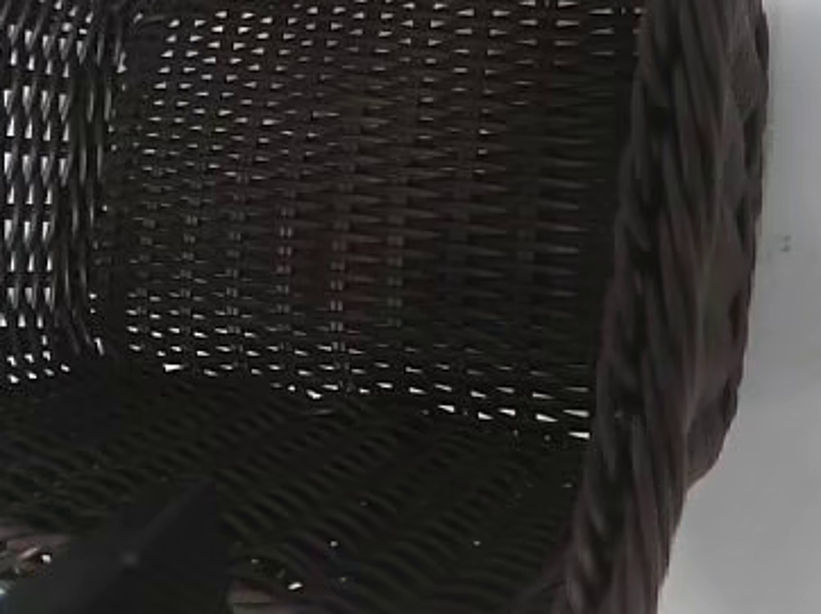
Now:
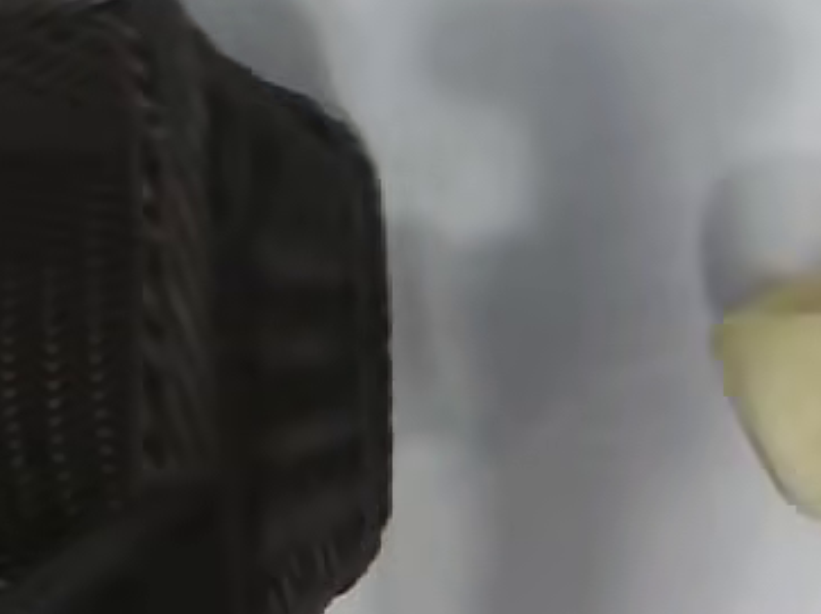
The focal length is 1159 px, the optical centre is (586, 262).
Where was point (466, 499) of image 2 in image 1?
out of view
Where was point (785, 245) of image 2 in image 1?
out of view
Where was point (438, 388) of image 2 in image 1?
out of view
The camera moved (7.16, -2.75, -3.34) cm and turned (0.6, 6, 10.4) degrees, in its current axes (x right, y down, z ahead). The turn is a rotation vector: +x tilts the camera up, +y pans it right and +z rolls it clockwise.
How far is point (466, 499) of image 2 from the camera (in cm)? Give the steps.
In image 1: out of view, so can't triangulate
Depth by eye ~ 31.1 cm
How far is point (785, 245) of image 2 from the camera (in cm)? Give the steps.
In image 1: out of view, so can't triangulate
Depth by eye ~ 27.5 cm
